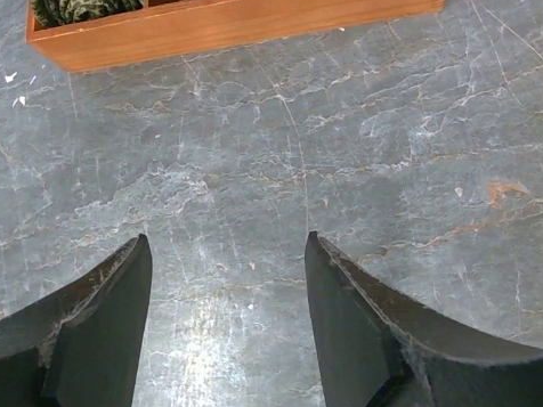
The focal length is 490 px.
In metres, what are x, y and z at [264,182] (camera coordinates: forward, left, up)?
(0.304, 0.005, 0.013)

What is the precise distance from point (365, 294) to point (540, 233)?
203 millimetres

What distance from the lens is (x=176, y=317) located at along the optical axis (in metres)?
0.300

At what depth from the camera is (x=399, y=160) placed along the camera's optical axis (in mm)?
289

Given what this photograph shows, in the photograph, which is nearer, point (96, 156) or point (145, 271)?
point (145, 271)

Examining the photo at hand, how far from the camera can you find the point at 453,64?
293 millimetres

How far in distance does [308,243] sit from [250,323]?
147 mm

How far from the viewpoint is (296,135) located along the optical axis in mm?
305

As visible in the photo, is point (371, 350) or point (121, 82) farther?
point (121, 82)

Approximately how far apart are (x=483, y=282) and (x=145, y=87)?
24.3 centimetres

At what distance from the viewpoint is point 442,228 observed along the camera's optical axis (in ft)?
0.907

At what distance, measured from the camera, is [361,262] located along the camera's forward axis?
0.282m

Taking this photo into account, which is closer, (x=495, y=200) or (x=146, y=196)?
(x=495, y=200)

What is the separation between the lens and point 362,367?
0.295 feet

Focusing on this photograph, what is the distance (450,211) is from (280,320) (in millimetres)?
112

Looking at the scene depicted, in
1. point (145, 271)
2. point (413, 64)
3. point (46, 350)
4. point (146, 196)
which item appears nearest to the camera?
point (46, 350)

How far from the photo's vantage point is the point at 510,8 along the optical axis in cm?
29.2

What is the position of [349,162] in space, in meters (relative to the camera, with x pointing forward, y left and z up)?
(0.294, -0.045, 0.024)

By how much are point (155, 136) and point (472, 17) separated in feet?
0.684

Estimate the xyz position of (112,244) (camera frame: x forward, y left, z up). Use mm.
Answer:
(319, 105, -27)

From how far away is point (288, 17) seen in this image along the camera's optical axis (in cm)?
29.8

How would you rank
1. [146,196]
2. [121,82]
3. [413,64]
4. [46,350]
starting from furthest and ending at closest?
[121,82], [146,196], [413,64], [46,350]

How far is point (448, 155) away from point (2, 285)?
0.303 metres
